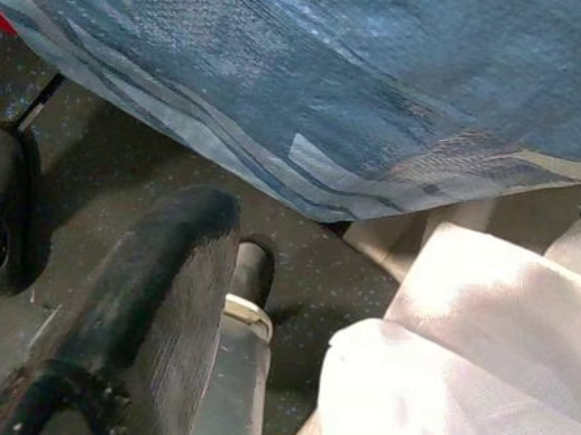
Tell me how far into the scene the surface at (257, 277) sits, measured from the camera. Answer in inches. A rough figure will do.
25 in.
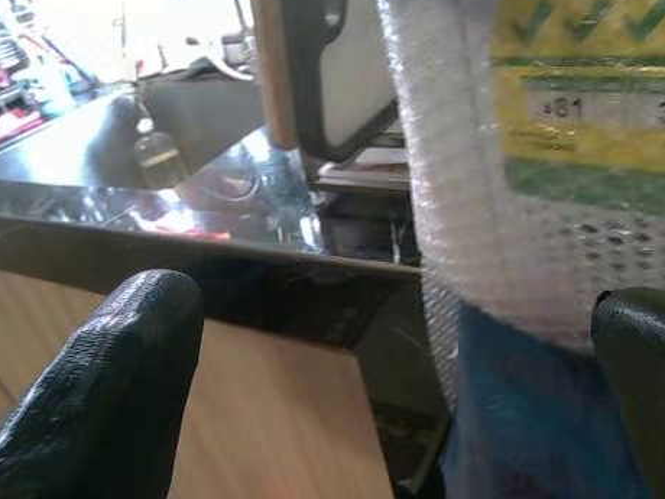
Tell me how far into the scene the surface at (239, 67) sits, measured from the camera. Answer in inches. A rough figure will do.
42 in.
